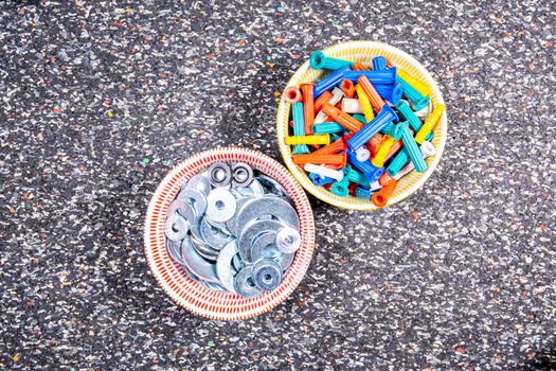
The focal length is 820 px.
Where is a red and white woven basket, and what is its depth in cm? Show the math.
Pixel: (195, 289)
Opposite edges: (197, 313), (250, 149)
Size in pixels = √((250 - 197)² + (313 - 149)²) = 172 px
Real size ≈ 10.4 cm
Depth = focal length · real size / size in pixels = 820 · 10.4 / 172 = 49.6 cm
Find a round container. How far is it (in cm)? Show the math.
Pixel: (365, 58)
Opposite edges: (353, 209), (374, 41)
Size in pixels = √((374 - 353)² + (209 - 41)²) = 169 px
Real size ≈ 10.3 cm
Depth = focal length · real size / size in pixels = 820 · 10.3 / 169 = 50.0 cm
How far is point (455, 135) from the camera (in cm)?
54.6
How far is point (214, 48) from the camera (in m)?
0.540
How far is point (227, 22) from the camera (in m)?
0.540
